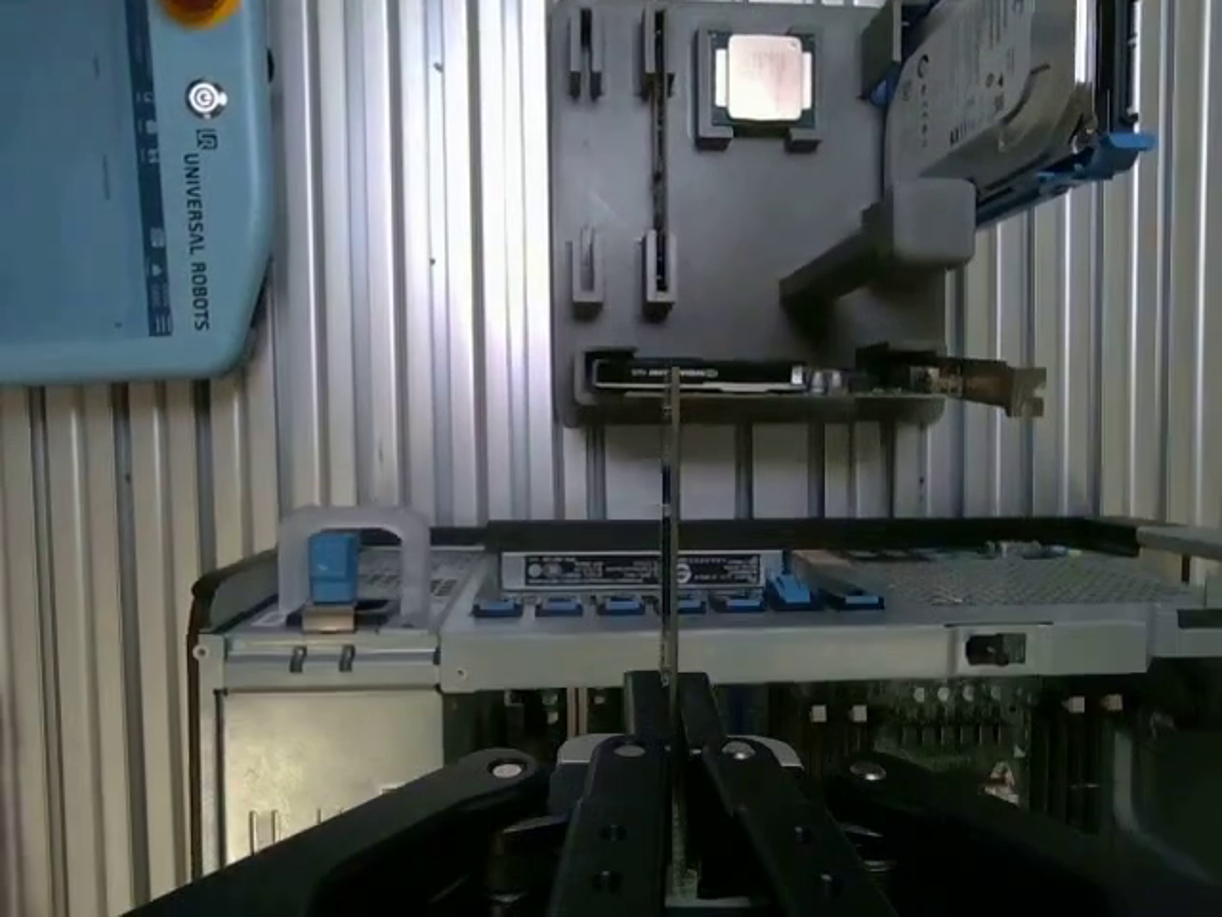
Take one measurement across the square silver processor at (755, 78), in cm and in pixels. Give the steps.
Actual size ≈ 5.0 cm
Opposite edges: (715, 78), (812, 78)
Size in pixels = 812 − 715 = 97 px
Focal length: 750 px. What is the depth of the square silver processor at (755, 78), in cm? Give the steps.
Depth = focal length × actual size ÷ size in pixels = 750 × 5.0 ÷ 97 = 38.7 cm
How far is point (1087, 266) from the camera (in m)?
0.414
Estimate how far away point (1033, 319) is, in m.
0.413
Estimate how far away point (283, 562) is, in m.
0.244
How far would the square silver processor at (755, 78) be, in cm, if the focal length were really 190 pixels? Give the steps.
Depth = focal length × actual size ÷ size in pixels = 190 × 5.0 ÷ 97 = 9.8 cm
